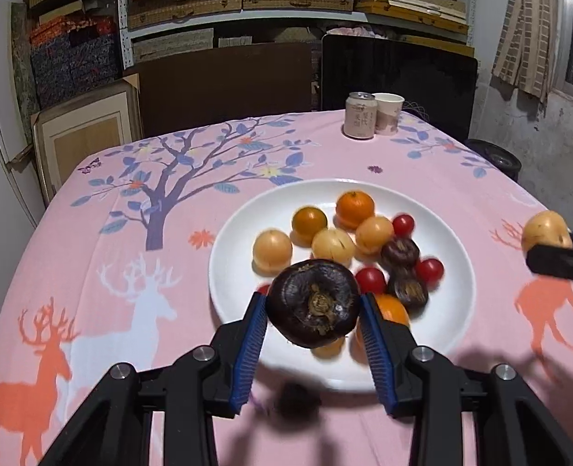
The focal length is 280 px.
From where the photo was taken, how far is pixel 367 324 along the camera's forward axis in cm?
10.1

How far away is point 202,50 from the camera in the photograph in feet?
3.49

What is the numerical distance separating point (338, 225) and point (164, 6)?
1.29m

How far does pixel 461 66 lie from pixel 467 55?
0.338 ft

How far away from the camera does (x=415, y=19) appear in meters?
1.05

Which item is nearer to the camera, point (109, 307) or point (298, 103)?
point (109, 307)

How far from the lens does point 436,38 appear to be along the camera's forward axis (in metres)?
1.19

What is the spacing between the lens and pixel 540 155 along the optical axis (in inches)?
40.56

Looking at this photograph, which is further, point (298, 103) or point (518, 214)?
point (298, 103)

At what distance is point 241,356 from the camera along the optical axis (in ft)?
0.27

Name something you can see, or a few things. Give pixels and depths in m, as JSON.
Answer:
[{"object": "dark mangosteen", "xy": [313, 304], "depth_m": 0.114}, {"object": "white plate", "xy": [233, 268], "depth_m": 0.271}]

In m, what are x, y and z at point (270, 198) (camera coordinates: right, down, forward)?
(-0.019, -0.041, 0.333)

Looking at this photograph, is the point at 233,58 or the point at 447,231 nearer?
the point at 447,231

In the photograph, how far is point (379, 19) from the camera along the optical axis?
1099mm

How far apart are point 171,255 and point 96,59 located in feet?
4.53

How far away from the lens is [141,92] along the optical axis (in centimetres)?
107.7

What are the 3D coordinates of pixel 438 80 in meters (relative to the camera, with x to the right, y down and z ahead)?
(0.829, -0.857, 1.247)

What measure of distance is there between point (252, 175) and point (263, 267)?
0.704 feet
